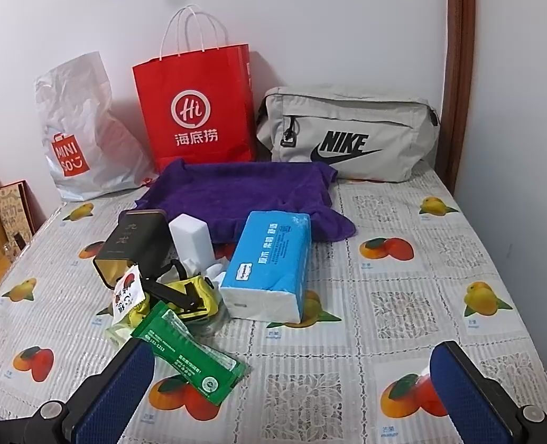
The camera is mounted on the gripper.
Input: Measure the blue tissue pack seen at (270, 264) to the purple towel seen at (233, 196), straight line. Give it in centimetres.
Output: 28 cm.
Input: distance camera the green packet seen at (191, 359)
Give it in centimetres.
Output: 32 cm.
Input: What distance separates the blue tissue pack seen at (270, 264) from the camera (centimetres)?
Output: 38 cm.
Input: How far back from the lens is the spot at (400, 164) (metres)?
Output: 0.62 m.
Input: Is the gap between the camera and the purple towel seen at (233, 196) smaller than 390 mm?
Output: No.
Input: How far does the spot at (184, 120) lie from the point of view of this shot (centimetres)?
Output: 65 cm.
